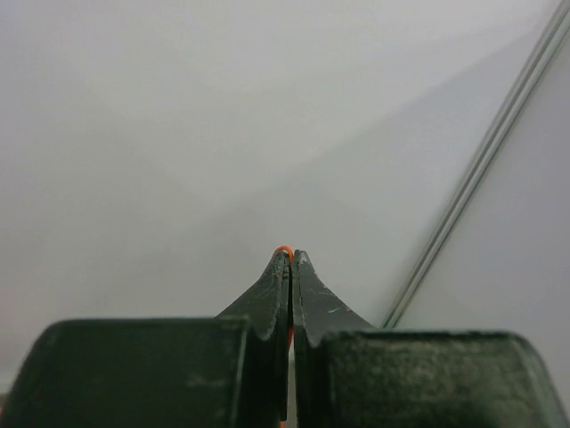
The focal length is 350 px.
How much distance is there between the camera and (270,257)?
733 mm

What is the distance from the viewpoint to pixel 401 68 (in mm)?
616

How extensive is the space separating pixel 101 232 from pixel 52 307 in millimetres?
177

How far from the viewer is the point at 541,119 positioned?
2.314 ft

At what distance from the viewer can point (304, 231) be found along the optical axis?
2.393ft

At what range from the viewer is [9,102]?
1.439 feet

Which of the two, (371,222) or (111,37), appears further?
(371,222)

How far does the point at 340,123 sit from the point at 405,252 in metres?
0.424

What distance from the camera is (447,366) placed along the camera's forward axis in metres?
0.031

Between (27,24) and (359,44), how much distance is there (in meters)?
0.455

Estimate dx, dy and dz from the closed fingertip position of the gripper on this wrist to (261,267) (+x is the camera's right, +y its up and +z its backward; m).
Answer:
(-0.061, -0.092, -0.590)

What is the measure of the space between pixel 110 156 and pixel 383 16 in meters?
0.480

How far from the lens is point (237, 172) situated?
0.605 metres

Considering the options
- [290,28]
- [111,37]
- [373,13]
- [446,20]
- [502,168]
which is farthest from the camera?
[502,168]

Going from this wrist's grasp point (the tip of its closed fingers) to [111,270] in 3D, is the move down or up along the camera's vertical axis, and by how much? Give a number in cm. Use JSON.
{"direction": "down", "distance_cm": 8.0}

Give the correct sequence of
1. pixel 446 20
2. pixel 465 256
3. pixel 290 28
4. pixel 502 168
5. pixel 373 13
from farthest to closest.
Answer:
1. pixel 465 256
2. pixel 502 168
3. pixel 446 20
4. pixel 373 13
5. pixel 290 28

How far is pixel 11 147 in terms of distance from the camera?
0.465 m

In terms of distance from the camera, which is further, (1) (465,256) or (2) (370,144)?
(1) (465,256)

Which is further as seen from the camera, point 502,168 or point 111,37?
point 502,168

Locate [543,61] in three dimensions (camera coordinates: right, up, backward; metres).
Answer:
(0.515, 0.309, -0.697)

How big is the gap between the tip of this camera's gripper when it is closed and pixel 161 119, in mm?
443

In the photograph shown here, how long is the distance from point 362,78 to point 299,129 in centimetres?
14.0

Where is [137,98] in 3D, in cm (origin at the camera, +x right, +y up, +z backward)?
(-21.5, 16.4, -48.9)

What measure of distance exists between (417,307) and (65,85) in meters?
0.913

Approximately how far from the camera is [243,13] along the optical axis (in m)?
0.481

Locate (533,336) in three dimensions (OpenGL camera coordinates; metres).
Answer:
(0.486, -0.242, -0.684)

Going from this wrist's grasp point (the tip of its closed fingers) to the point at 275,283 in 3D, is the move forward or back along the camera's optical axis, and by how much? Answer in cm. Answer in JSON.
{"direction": "back", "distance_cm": 4.6}
